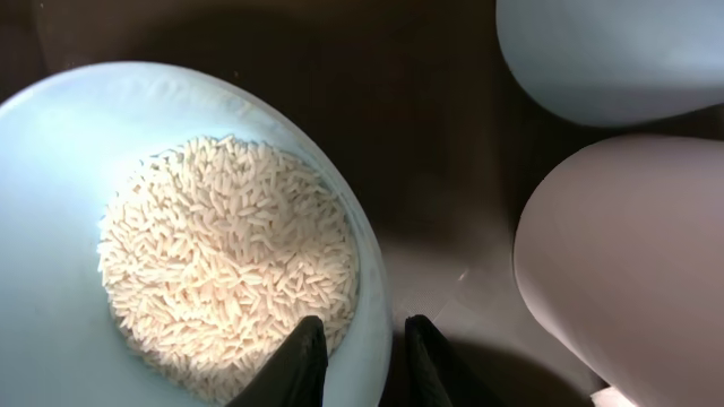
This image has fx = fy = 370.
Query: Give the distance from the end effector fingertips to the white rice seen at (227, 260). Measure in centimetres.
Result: 5.7 centimeters.
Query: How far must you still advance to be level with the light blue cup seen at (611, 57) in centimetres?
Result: 1.5 centimeters.
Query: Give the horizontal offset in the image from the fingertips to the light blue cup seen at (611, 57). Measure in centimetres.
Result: Right by 5.5 centimeters.
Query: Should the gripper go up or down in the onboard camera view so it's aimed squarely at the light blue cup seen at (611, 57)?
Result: Up.
